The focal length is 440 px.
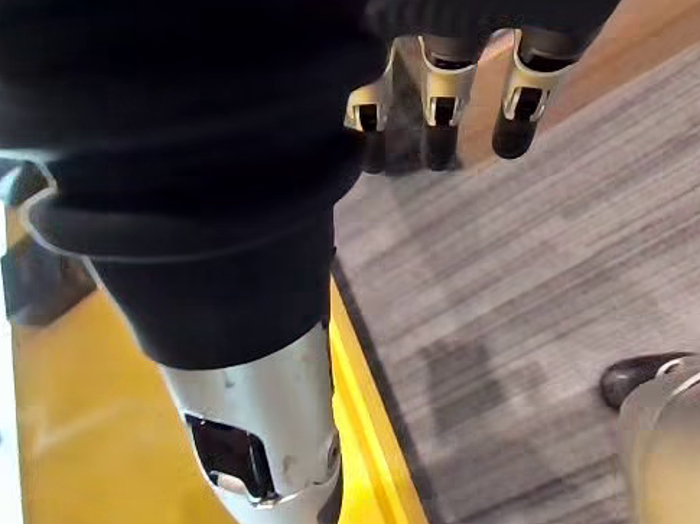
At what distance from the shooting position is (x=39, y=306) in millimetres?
584

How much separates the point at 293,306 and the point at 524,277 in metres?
0.569

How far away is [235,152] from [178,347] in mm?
31

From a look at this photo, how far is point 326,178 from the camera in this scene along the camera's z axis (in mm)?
62

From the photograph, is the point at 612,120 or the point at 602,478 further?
the point at 612,120

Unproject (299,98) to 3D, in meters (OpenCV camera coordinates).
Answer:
(-0.006, -0.020, 0.055)

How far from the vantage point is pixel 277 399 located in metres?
0.077

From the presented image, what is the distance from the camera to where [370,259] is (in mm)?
693

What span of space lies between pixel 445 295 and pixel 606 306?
0.674 ft

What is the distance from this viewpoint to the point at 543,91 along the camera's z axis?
143 millimetres

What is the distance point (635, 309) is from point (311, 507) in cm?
55.2

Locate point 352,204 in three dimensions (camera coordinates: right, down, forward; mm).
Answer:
(5, -97, 731)

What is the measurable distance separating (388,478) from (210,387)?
0.380 meters

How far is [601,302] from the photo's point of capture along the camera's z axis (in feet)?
1.752

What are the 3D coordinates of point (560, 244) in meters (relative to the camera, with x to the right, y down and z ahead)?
(0.281, -0.023, 0.571)

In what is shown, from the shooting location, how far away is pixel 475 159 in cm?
61.9

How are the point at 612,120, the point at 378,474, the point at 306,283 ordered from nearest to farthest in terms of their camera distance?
the point at 306,283 → the point at 378,474 → the point at 612,120

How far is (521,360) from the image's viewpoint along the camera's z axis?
56.0 cm

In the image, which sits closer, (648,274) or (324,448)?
(324,448)

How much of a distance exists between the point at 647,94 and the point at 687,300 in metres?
0.278

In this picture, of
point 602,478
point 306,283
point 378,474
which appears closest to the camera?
point 306,283

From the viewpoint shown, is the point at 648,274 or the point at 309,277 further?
the point at 648,274

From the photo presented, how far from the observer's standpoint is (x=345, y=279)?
70.4cm
